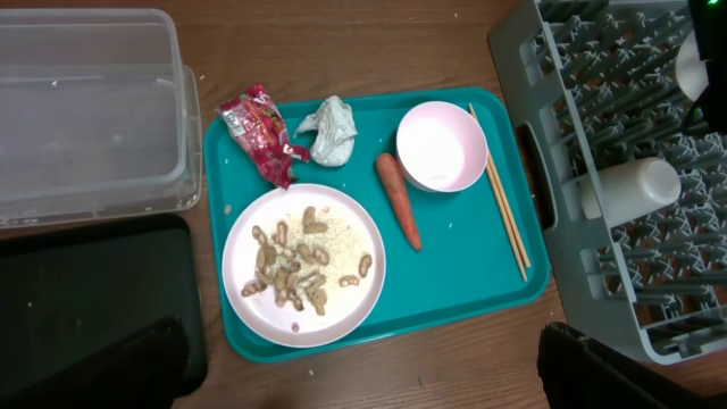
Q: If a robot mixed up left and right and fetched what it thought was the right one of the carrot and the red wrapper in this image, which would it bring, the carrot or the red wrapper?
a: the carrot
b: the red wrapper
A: b: the red wrapper
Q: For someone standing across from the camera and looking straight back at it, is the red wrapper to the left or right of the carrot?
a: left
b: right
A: b: right
